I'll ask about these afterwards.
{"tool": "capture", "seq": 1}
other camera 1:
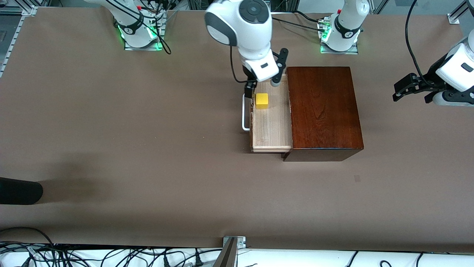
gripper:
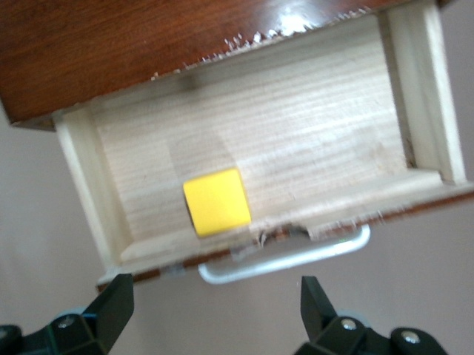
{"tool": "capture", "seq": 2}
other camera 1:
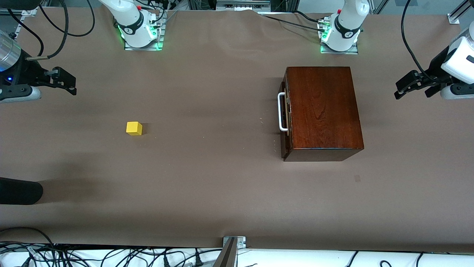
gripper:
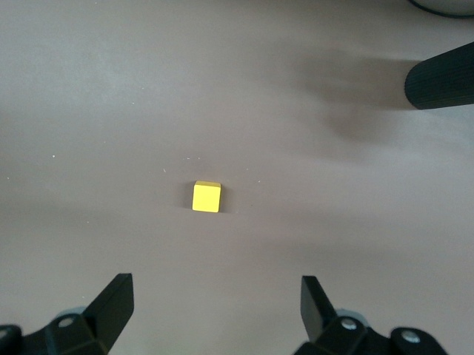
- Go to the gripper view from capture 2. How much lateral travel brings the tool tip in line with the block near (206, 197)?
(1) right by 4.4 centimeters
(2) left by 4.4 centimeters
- 2
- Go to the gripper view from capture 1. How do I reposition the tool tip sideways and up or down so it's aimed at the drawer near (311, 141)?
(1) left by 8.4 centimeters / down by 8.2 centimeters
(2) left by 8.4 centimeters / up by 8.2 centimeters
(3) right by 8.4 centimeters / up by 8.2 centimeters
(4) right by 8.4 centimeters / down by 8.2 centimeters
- 3
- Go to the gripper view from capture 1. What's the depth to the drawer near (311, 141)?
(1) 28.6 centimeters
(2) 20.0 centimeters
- 1
